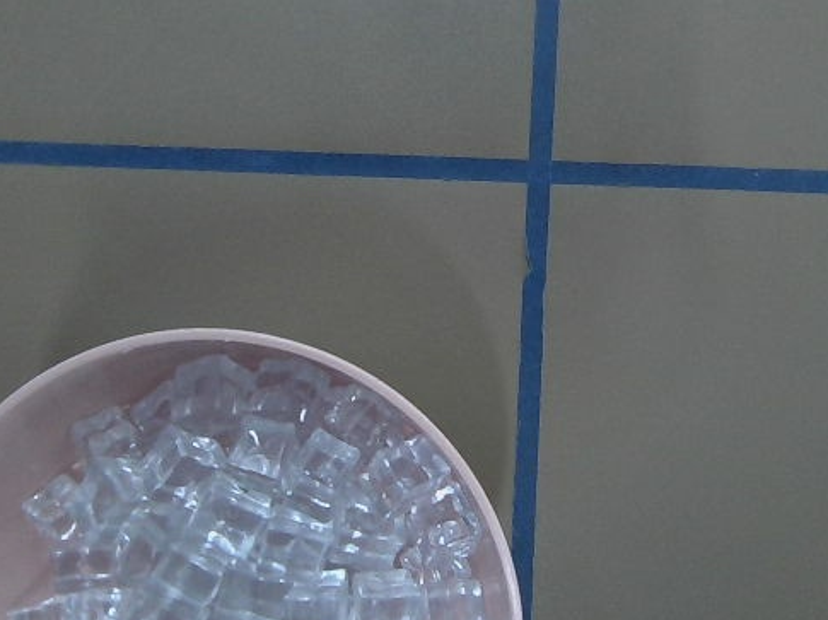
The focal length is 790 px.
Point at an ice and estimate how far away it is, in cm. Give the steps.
Position in the image: (386, 600)
Edge pixels: (350, 611), (425, 611)
Size in the image = 425 - 350 = 75 px
True size ≈ 2.7 cm
Distance = focal length * true size / size in the image = 790 * 2.7 / 75 = 28.4 cm
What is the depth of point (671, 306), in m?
0.34
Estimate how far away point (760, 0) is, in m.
0.34
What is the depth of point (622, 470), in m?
0.35
